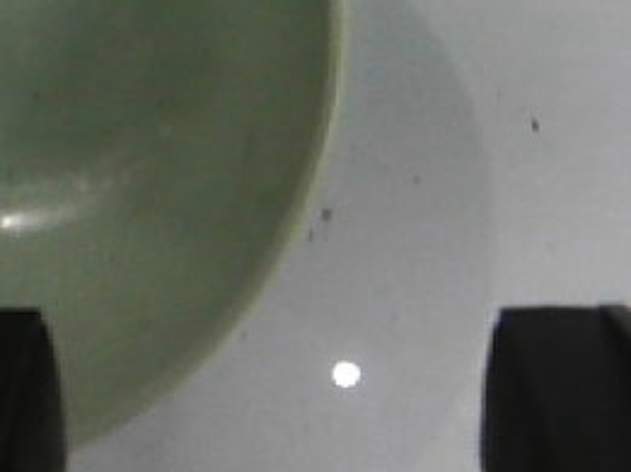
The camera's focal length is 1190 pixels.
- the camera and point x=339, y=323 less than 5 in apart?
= Nope
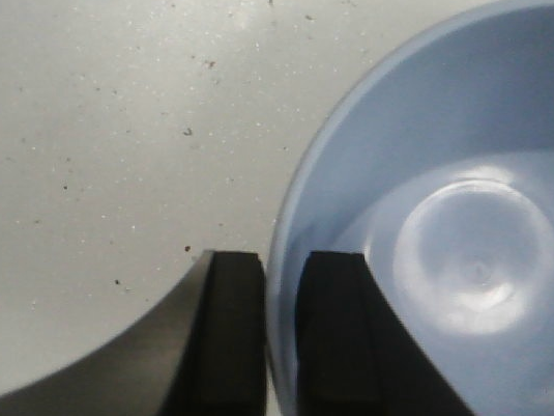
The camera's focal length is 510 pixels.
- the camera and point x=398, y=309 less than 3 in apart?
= Nope
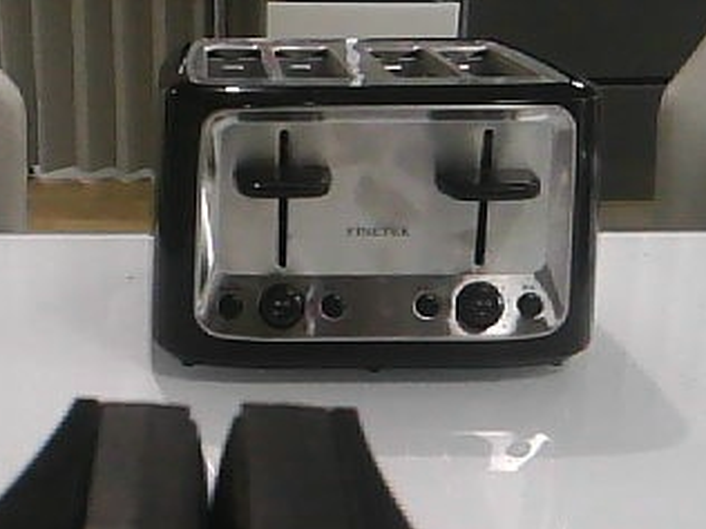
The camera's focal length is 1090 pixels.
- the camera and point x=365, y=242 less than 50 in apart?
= Yep
